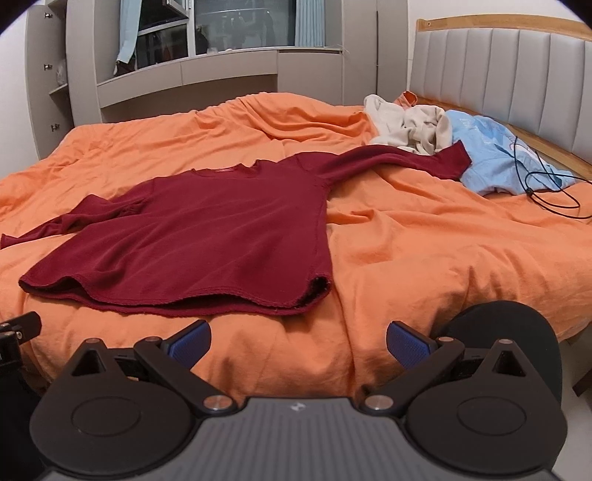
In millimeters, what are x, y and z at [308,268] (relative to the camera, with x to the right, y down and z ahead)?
(8, 10, 260)

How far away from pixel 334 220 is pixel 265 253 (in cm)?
16.1

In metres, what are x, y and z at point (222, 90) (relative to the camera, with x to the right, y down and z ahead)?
(-0.566, -1.225, 1.702)

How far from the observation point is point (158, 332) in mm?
201

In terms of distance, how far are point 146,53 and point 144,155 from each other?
6.585 ft

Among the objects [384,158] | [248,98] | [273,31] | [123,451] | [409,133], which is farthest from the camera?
[273,31]

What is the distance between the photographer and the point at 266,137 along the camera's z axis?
919 mm

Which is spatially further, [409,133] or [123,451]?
[409,133]

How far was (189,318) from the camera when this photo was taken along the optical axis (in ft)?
0.701

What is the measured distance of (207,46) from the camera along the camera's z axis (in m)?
1.946

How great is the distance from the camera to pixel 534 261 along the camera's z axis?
232 mm

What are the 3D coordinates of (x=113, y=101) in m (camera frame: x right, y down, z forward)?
(-1.374, -1.144, 1.433)

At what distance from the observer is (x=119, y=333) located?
195mm

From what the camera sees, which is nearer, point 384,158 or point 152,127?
point 384,158

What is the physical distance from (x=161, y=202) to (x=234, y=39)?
2.507 meters

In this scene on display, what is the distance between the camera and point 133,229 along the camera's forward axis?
1.177ft

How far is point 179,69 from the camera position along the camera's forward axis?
1435 millimetres

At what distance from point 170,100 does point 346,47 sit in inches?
53.57

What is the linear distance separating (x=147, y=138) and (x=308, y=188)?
0.892 m

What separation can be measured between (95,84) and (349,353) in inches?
91.58

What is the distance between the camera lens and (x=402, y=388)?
0.061 metres

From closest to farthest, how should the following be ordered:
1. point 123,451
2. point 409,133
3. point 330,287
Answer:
point 123,451 < point 330,287 < point 409,133

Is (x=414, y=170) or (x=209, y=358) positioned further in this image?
(x=414, y=170)
